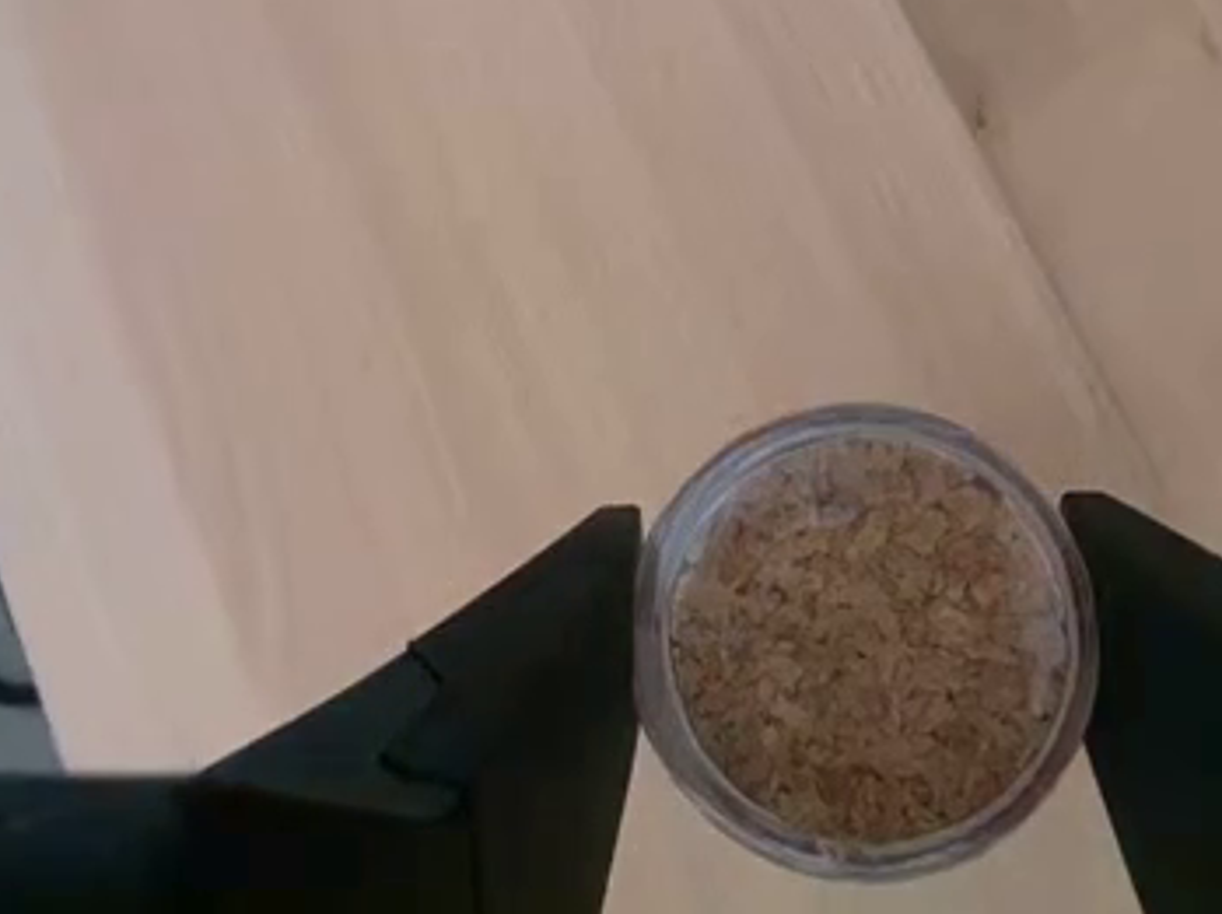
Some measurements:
I need the width of the small jar @ 905,428. Answer in m. Number only.
Answer: 0.035
Say the depth of the small jar @ 905,428. Answer in m. Number only.
Answer: 0.090
